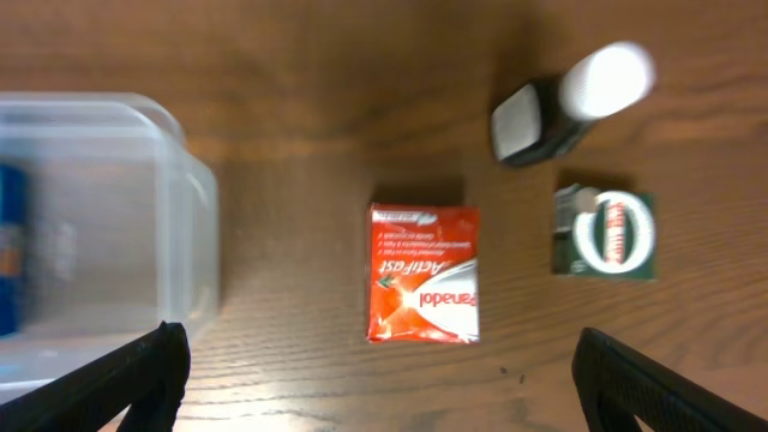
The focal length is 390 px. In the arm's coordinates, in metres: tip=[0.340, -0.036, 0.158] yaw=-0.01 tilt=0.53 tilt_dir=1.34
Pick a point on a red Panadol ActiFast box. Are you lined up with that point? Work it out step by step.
Red Panadol ActiFast box: at (423, 273)
Going straight down, the gripper lands at: (347, 286)
Gap right in the image ≈ 0.045 m
Gap up in the image ≈ 0.011 m
Image right, in the arm's axes = (cos(yaw), sin(yaw)) = (cos(-0.01), sin(-0.01)) = (1.000, -0.010)
Image up, in the arm's axes = (-sin(yaw), cos(yaw)) = (0.010, 1.000)
Move = gap right × image right + gap up × image up = 0.045 × (1.000, -0.010) + 0.011 × (0.010, 1.000) = (0.045, 0.011) m
Goal = tip + move = (0.340, -0.036) + (0.045, 0.011) = (0.385, -0.025) m
Distance to move = √(0.045² + 0.011²) = 0.046 m
Lined up (within 0.02 m)? 0.046 ≥ 0.02, so no
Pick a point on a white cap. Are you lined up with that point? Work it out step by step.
White cap: at (570, 108)
Going straight down, the gripper lands at: (347, 286)
Gap right in the image ≈ 0.106 m
Gap up in the image ≈ 0.097 m
Image right, in the arm's axes = (cos(yaw), sin(yaw)) = (cos(-0.01), sin(-0.01)) = (1.000, -0.010)
Image up, in the arm's axes = (-sin(yaw), cos(yaw)) = (0.010, 1.000)
Move = gap right × image right + gap up × image up = 0.106 × (1.000, -0.010) + 0.097 × (0.010, 1.000) = (0.107, 0.096) m
Goal = tip + move = (0.340, -0.036) + (0.107, 0.096) = (0.447, 0.060) m
Distance to move = √(0.107² + 0.096²) = 0.144 m
Lined up (within 0.02 m)? 0.144 ≥ 0.02, so no
